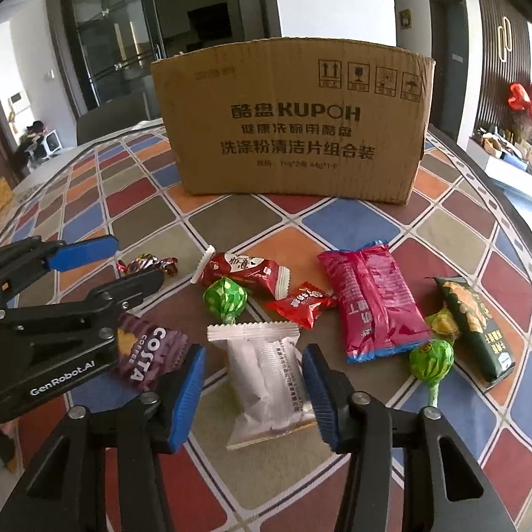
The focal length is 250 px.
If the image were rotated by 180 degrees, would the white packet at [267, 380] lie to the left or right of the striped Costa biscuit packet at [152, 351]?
left
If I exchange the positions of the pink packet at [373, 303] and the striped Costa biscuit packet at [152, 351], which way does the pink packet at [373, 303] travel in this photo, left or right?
left
